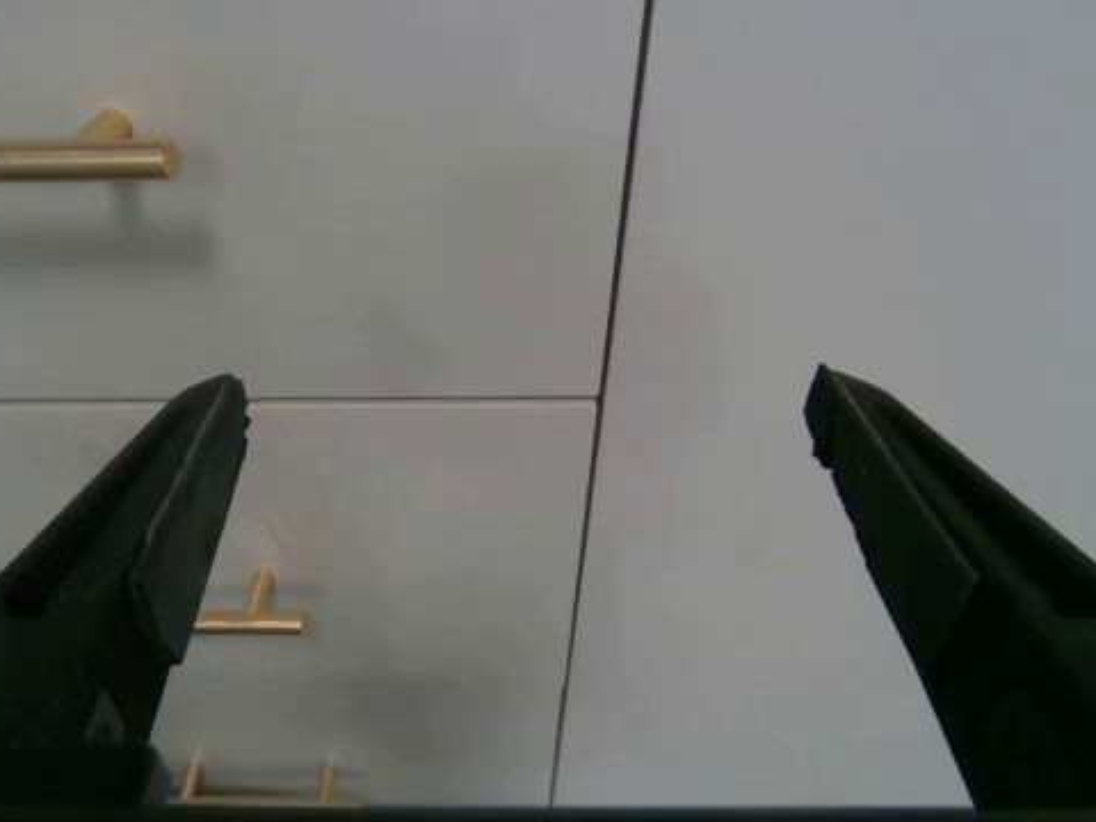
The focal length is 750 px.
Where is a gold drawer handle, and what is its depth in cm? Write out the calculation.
Location: (254, 619)
Endpoints: (251, 576), (251, 633)
Size in pixels = 633 - 576 = 57 px
Physical size ≈ 2.7 cm
Distance from the camera = focal length * physical size / size in pixels = 750 * 2.7 / 57 = 35.5 cm
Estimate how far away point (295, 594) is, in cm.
36.6
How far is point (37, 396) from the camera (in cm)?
29.3
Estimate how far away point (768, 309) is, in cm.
25.4
